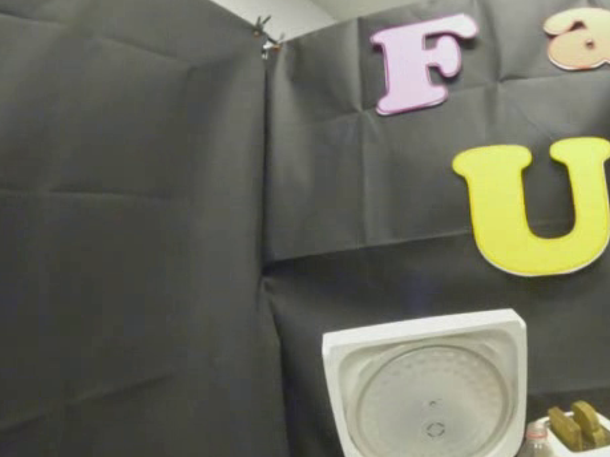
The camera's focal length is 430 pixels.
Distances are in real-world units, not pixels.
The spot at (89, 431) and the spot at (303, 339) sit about 575 mm from each other.
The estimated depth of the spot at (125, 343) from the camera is 771 mm.
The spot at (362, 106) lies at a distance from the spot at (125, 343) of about 835 mm.
